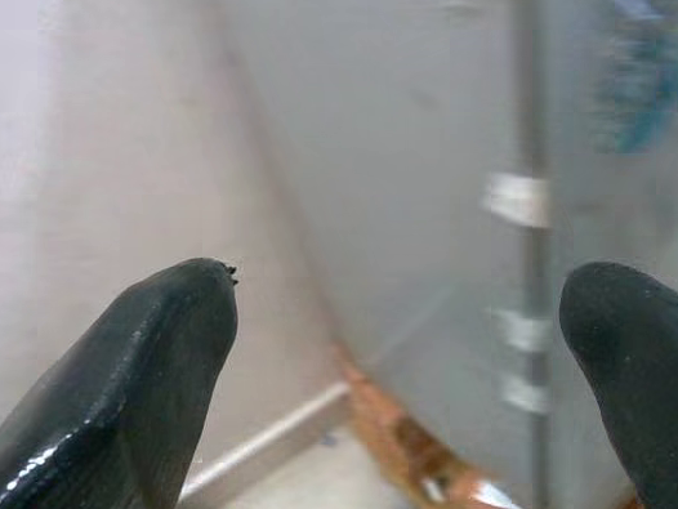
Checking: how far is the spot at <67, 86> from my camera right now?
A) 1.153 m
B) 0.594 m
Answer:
B
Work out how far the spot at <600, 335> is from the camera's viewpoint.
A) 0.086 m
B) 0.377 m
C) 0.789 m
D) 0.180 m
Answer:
A
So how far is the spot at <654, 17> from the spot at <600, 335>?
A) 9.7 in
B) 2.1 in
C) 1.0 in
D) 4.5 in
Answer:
A
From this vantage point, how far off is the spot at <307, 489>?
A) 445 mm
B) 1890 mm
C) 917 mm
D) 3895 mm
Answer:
C
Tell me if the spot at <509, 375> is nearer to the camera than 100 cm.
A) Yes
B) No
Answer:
A
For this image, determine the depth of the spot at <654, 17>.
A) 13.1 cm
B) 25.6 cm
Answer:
B
